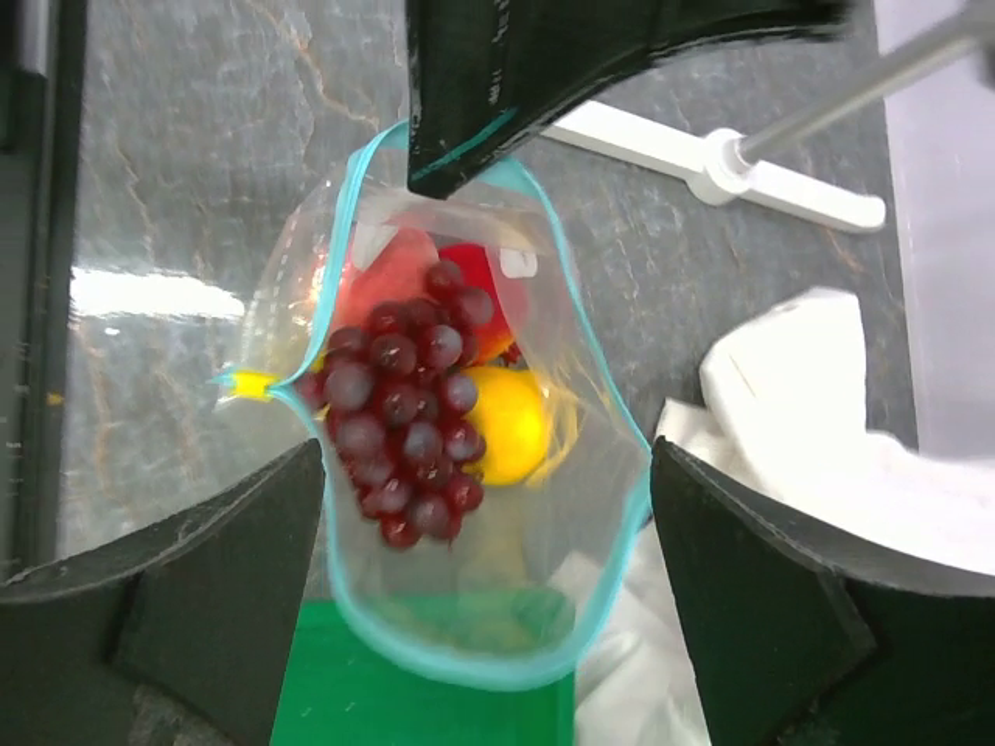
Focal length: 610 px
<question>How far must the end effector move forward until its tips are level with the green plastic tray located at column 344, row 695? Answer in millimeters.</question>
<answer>9</answer>
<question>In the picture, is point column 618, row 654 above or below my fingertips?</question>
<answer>below</answer>
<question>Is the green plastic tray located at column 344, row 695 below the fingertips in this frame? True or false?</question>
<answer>true</answer>
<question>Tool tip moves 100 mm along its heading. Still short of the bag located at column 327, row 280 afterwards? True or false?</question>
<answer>false</answer>
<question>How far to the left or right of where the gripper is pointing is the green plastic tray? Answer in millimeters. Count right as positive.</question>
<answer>-89</answer>
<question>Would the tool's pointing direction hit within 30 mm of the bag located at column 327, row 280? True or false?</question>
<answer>false</answer>
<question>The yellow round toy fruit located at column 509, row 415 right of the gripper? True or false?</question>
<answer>true</answer>
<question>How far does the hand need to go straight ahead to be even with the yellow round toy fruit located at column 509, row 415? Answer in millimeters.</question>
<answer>125</answer>
